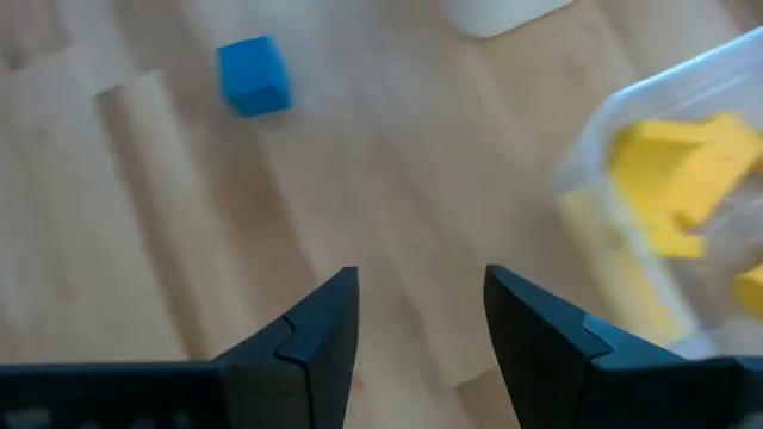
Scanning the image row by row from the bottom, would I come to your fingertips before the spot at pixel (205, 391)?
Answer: no
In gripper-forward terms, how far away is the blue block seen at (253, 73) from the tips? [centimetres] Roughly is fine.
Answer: about 13 centimetres
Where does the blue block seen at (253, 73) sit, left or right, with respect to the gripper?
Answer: left
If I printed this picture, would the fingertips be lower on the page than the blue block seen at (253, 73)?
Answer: yes
